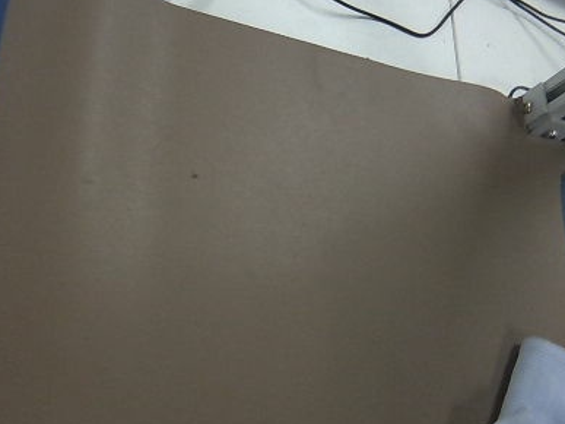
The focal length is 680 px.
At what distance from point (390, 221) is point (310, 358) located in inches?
4.22

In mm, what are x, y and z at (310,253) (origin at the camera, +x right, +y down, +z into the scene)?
(16, 24, 396)

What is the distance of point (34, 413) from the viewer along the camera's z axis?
1.001 feet

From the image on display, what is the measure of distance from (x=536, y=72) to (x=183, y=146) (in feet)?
1.525

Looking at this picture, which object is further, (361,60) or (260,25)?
(260,25)

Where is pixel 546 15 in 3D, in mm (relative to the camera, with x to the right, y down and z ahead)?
(287, -214, 754)

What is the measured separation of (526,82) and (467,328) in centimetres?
36.5

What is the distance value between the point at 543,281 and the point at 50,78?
0.338m

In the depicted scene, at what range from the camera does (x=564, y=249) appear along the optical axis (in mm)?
481

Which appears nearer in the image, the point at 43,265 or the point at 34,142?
the point at 43,265

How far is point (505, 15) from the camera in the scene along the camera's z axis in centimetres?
72.8

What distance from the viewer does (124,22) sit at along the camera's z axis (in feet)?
1.321

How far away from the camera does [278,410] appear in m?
0.353

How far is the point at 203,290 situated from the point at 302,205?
84mm

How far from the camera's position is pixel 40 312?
32.2 cm

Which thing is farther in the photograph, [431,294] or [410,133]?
[410,133]

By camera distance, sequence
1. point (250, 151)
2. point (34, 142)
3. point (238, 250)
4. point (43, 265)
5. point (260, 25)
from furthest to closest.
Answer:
point (260, 25) → point (250, 151) → point (238, 250) → point (34, 142) → point (43, 265)

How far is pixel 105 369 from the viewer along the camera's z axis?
32.5cm

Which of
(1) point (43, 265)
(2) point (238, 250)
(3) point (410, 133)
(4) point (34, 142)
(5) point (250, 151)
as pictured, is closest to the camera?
(1) point (43, 265)

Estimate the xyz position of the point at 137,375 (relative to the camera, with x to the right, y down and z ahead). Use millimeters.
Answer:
(-71, 80, 331)

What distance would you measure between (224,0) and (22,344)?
0.368 metres

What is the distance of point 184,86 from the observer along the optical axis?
0.404 meters

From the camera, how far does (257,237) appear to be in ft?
1.267
